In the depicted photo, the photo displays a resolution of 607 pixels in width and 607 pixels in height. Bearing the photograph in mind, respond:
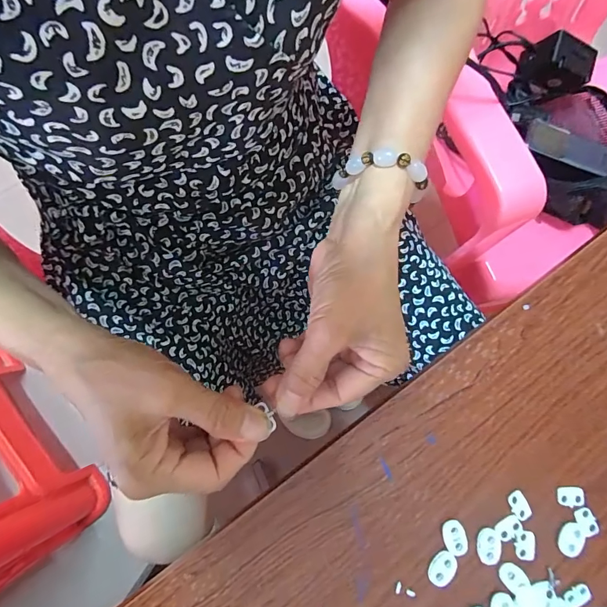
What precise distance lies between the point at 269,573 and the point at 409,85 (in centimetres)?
33.9

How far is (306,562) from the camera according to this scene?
0.908 feet

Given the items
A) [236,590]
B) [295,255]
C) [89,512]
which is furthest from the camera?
[89,512]

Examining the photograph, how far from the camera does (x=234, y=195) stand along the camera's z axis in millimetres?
352

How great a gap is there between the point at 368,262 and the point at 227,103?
0.118m

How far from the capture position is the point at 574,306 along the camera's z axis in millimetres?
312

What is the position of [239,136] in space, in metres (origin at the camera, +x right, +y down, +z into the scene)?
(-0.041, -0.109, 0.254)

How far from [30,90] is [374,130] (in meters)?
0.188

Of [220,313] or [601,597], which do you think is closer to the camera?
[601,597]

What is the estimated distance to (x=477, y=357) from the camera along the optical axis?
30.5 cm

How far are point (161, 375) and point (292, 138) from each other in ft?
0.802

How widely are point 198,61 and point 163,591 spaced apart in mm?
325

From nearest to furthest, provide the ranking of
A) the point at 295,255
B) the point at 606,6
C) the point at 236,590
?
the point at 236,590 < the point at 295,255 < the point at 606,6

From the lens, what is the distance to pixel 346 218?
0.766 feet

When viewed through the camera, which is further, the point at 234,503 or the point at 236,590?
the point at 234,503

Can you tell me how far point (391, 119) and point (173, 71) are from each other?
0.439ft

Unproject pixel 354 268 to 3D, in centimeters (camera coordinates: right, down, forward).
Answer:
(2.8, -1.9, 21.4)

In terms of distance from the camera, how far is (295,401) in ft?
0.775

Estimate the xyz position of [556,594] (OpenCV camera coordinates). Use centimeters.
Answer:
(17.8, 20.4, 27.9)

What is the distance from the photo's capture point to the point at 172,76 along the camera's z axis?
18.9cm

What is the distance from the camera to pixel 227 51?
7.38 inches

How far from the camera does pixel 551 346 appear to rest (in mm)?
308

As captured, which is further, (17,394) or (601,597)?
(17,394)
